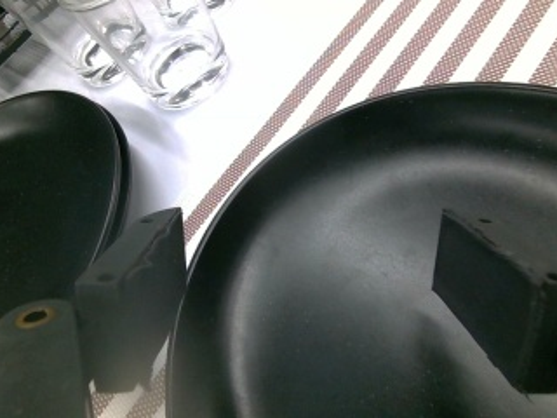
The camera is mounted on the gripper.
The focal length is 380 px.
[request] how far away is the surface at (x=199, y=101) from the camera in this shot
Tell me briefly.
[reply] The range from the camera to the surface at (x=199, y=101) is 25.5 cm.
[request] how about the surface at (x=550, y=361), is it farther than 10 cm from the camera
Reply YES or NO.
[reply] NO.
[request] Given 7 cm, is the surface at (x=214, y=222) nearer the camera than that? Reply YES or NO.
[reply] NO.
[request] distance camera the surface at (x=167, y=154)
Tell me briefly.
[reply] Seen from the camera, the surface at (x=167, y=154) lies at a depth of 24.1 cm.
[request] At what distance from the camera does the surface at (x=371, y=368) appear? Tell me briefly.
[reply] The camera is separated from the surface at (x=371, y=368) by 14.3 cm.
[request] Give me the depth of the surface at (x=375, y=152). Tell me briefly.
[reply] Along the camera's viewing axis, the surface at (x=375, y=152) is 17.7 cm out.
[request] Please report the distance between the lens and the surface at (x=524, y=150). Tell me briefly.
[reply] The camera sees the surface at (x=524, y=150) at a depth of 15.5 cm.
